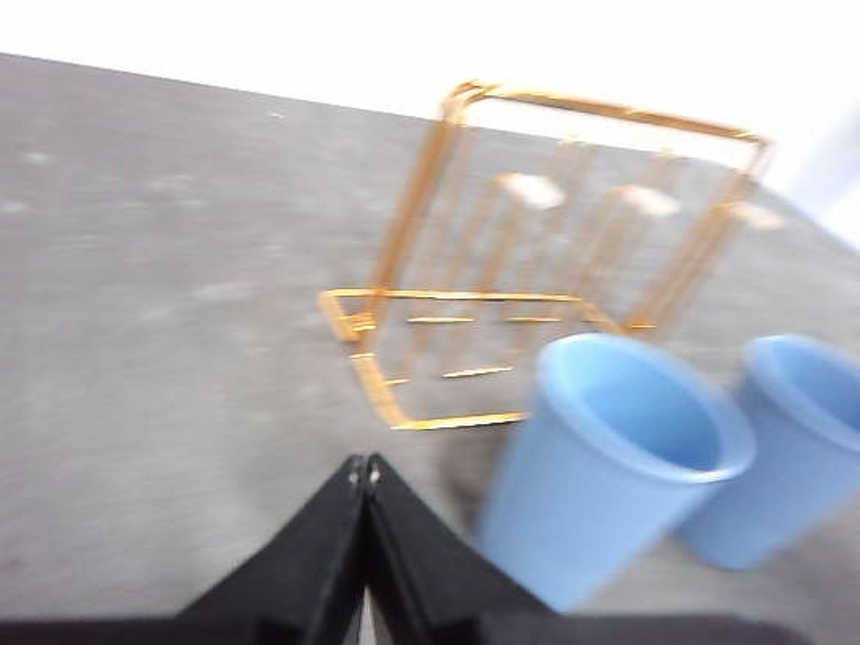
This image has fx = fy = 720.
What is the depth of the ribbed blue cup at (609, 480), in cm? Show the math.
Real size ≈ 7.5 cm
Opposite edges: (535, 388), (656, 539)
Size in the image = sqrt((656 - 535)^2 + (539 - 388)^2) = 193 px
Distance = focal length * real size / size in the image = 720 * 7.5 / 193 = 28.0 cm
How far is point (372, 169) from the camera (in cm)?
66.9
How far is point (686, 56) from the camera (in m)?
0.922
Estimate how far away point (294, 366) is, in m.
0.412
